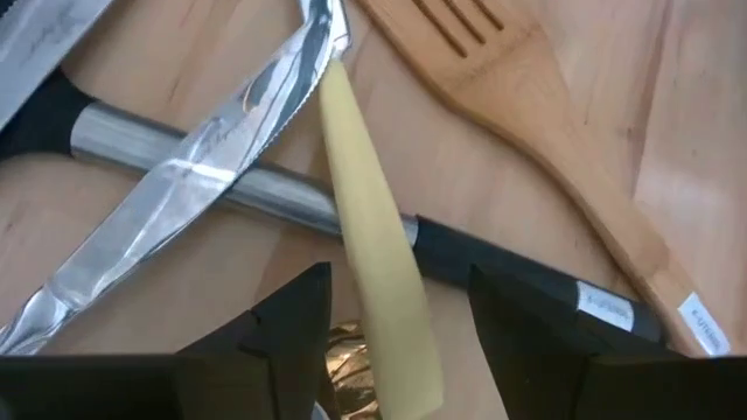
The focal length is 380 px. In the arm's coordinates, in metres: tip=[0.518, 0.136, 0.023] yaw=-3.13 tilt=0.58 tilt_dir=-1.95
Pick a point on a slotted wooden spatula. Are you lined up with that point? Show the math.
Slotted wooden spatula: at (560, 139)
Spot straight below the gripper: (406, 276)
Offset right in the image ≈ 0.075 m
Offset up in the image ≈ 0.056 m
Image right, in the arm's axes = (cos(yaw), sin(yaw)) = (cos(-3.13), sin(-3.13)) = (-1.000, -0.012)
Image up, in the arm's axes = (-sin(yaw), cos(yaw)) = (0.012, -1.000)
Move = offset right × image right + offset up × image up = 0.075 × (-1.000, -0.012) + 0.056 × (0.012, -1.000) = (-0.074, -0.057) m
Goal = tip + move = (0.518, 0.136) + (-0.074, -0.057) = (0.444, 0.079) m
Distance to move = √((-0.074)² + (-0.057)²) = 0.093 m
Lined up (within 0.02 m)? 0.093 ≥ 0.02, so no
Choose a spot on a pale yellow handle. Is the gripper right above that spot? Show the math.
Pale yellow handle: at (374, 280)
Spot straight below the gripper: (406, 276)
Offset right in the image ≈ -0.010 m
Offset up in the image ≈ -0.001 m
Image right, in the arm's axes = (cos(yaw), sin(yaw)) = (cos(-3.13), sin(-3.13)) = (-1.000, -0.012)
Image up, in the arm's axes = (-sin(yaw), cos(yaw)) = (0.012, -1.000)
Move = offset right × image right + offset up × image up = -0.010 × (-1.000, -0.012) + (-0.001) × (0.012, -1.000) = (0.010, 0.001) m
Goal = tip + move = (0.518, 0.136) + (0.010, 0.001) = (0.528, 0.137) m
Distance to move = √(0.010² + 0.001²) = 0.010 m
Lined up (within 0.02 m)? 0.010 < 0.02, so yes
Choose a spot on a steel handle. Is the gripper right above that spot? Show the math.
Steel handle: at (281, 200)
Spot straight below the gripper: (406, 276)
Offset right in the image ≈ -0.036 m
Offset up in the image ≈ 0.023 m
Image right, in the arm's axes = (cos(yaw), sin(yaw)) = (cos(-3.13), sin(-3.13)) = (-1.000, -0.012)
Image up, in the arm's axes = (-sin(yaw), cos(yaw)) = (0.012, -1.000)
Move = offset right × image right + offset up × image up = -0.036 × (-1.000, -0.012) + 0.023 × (0.012, -1.000) = (0.036, -0.023) m
Goal = tip + move = (0.518, 0.136) + (0.036, -0.023) = (0.554, 0.113) m
Distance to move = √(0.036² + (-0.023)²) = 0.043 m
Lined up (within 0.02 m)? 0.043 ≥ 0.02, so no
